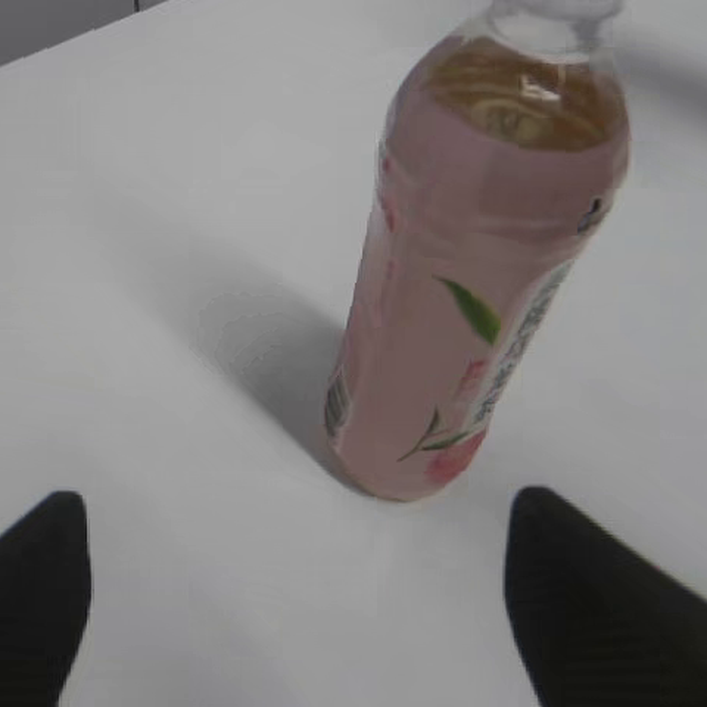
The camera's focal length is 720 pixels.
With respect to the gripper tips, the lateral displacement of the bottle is 49 millimeters to the right.
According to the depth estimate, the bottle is 194 millimeters from the camera.
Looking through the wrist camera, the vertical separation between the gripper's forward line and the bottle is 18 millimeters up.
